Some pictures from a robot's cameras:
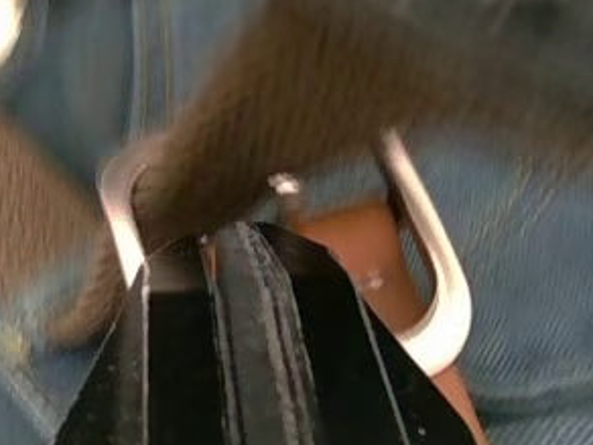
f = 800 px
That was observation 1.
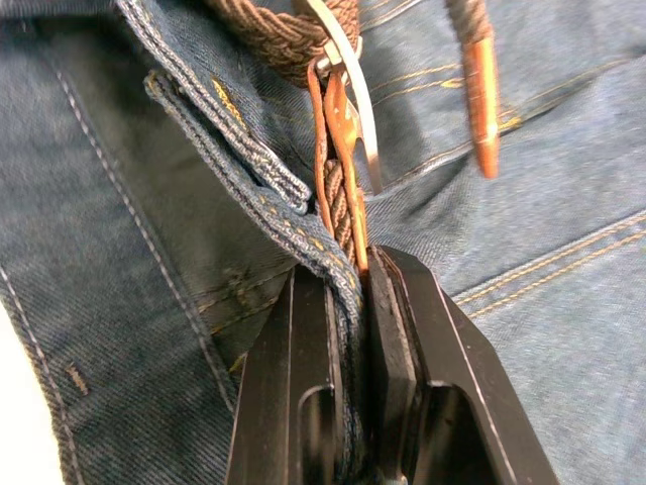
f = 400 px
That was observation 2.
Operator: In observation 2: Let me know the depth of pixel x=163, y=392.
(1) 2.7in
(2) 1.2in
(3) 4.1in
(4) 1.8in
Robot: 3
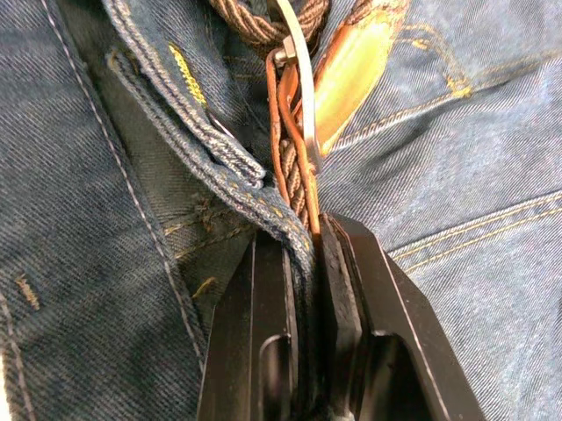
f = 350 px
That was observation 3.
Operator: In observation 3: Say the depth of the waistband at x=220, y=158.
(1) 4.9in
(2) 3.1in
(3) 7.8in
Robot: 2
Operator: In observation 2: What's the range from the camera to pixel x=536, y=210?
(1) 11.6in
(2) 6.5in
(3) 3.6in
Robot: 2
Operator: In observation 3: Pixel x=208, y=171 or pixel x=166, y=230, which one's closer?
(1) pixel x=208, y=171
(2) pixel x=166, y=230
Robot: 1
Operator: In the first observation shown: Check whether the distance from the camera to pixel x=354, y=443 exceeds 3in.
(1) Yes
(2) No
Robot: 2
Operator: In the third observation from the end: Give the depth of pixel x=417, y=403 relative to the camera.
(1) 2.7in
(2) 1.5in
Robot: 1
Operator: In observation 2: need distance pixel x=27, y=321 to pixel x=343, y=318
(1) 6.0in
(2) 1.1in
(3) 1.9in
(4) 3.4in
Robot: 4
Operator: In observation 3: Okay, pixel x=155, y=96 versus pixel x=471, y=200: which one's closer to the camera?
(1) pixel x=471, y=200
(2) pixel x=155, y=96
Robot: 2
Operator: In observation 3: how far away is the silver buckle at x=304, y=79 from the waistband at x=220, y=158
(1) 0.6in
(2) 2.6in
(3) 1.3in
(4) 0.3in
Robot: 3
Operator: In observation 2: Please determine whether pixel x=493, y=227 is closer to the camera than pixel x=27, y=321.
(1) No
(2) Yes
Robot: 1
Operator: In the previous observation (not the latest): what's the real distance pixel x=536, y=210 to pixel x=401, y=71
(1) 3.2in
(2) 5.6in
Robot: 1
